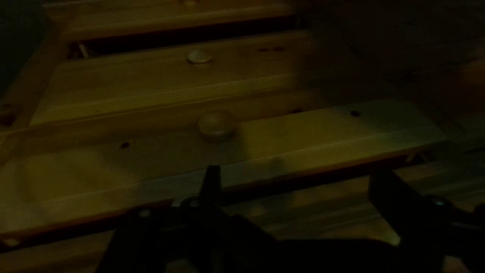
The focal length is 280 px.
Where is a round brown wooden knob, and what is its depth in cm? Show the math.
Pixel: (216, 122)
Opposite edges: (197, 125), (237, 125)
Size in pixels = 237 - 197 = 40 px
True size ≈ 4.6 cm
Depth = focal length · true size / size in pixels = 280 · 4.6 / 40 = 32.2 cm
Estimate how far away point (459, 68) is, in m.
0.48
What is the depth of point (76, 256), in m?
0.26
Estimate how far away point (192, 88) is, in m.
0.44
